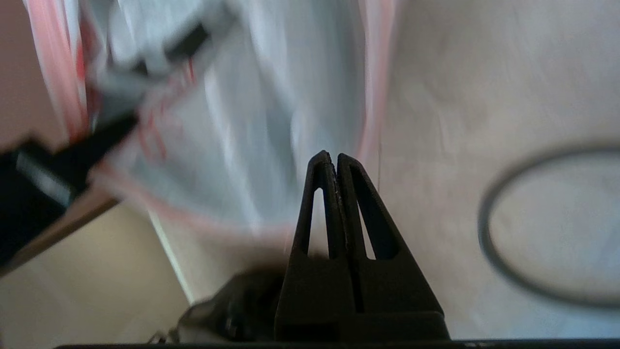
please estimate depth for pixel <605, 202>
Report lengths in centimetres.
About 36.8cm.
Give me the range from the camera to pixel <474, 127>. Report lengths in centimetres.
Approximately 39.3cm.
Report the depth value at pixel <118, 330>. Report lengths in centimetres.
It's about 90.3cm away.
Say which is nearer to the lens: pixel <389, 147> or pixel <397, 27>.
Pixel <397, 27> is in front.
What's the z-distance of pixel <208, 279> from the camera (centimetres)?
It's 99.3cm away.
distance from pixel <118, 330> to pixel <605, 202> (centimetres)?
I'd say 113.9cm.
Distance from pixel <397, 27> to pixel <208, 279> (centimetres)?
Roughly 91.2cm.
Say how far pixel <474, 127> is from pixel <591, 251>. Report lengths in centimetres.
22.5cm
